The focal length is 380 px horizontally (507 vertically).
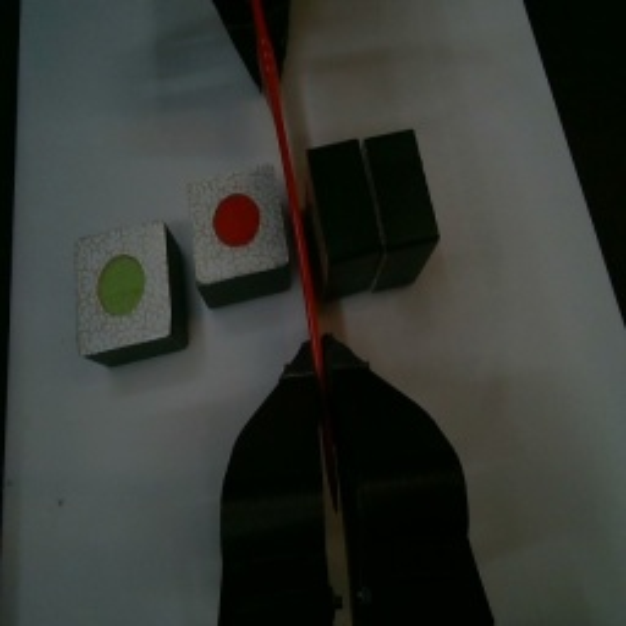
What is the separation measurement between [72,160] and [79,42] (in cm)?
4.5

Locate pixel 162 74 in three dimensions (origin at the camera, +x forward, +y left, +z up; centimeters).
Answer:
(17.0, 6.9, 8.4)

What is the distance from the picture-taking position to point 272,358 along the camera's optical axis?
15.0 centimetres

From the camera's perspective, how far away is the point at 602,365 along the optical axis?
15.4cm

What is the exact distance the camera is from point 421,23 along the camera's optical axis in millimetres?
178

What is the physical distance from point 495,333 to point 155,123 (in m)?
0.16

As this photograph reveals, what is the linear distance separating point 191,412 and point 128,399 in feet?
0.08

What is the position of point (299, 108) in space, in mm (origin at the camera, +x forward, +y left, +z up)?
(170, 6, 72)

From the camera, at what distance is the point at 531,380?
0.499 ft

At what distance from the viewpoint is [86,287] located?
135 mm

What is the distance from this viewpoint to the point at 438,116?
17.0 centimetres

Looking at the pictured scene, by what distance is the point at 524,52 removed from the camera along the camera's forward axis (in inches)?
6.93

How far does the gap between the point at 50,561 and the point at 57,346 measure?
0.198ft

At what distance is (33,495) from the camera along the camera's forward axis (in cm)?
14.1

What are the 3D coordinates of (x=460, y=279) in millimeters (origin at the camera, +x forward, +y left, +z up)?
(158, -62, 13)

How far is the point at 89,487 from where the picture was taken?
0.14 metres

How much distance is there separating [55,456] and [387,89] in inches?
7.11
